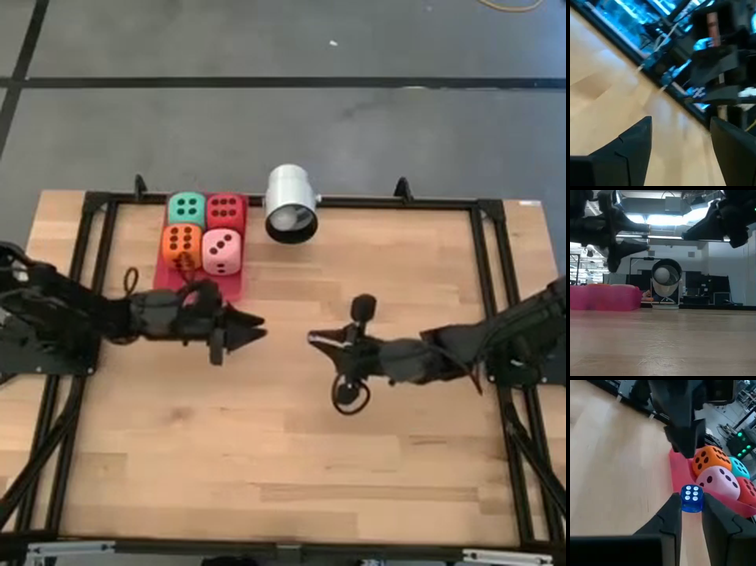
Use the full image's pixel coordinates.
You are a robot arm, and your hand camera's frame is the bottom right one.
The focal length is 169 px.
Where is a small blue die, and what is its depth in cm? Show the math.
Pixel: (692, 498)
Endpoints: (692, 484), (692, 512)
Size in the image = 512 - 484 = 28 px
True size: about 1.8 cm
Depth = focal length * true size / size in the image = 169 * 1.8 / 28 = 10.9 cm
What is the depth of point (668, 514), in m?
0.07
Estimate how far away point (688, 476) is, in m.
0.35
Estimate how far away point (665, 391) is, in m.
0.18
